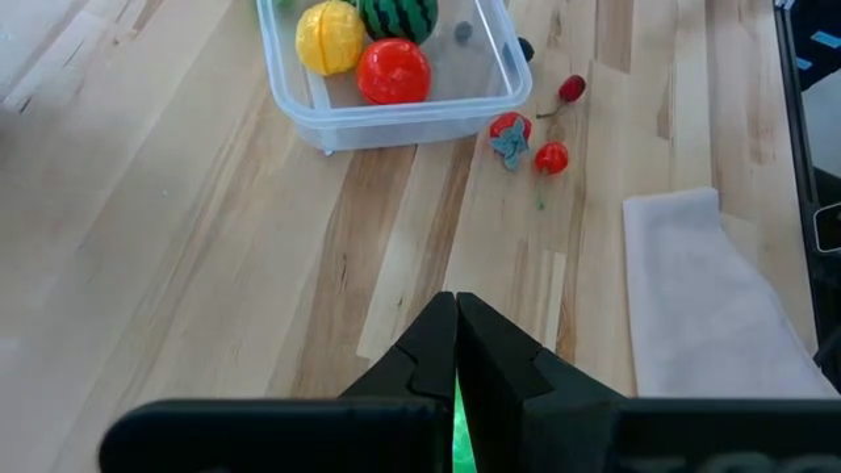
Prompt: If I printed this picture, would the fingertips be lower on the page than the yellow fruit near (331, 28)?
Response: Yes.

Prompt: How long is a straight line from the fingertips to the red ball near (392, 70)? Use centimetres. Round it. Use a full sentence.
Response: Measured at the fingertips, my distance to the red ball near (392, 70) is 24 centimetres.

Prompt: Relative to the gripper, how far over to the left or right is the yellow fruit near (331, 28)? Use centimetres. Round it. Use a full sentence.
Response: The lateral move that lines the hand up with the yellow fruit near (331, 28) is 8 centimetres left.

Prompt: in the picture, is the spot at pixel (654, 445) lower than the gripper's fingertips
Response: Yes.

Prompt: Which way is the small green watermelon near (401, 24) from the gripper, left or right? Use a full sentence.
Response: The side of the gripper that the small green watermelon near (401, 24) is on is the left.

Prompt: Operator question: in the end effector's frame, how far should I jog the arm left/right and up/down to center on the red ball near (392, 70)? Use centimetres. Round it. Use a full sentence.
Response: In the gripper's frame, pointing the fingers straight at the red ball near (392, 70) calls for a shift of 3 centimetres left and 7 centimetres up.

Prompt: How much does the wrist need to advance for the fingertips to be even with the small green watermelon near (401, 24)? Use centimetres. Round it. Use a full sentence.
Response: The forward distance from the fingertips along the approach axis to the small green watermelon near (401, 24) is 25 centimetres.

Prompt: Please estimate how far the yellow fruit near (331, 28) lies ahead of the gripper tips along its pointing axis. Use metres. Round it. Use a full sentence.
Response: Only counting the approach direction, the yellow fruit near (331, 28) is forward of the fingertip plane by 0.24 metres.

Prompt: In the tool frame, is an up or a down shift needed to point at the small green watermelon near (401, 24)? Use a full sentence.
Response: For pointing at the small green watermelon near (401, 24), the required vertical shift in the end effector's frame is up.

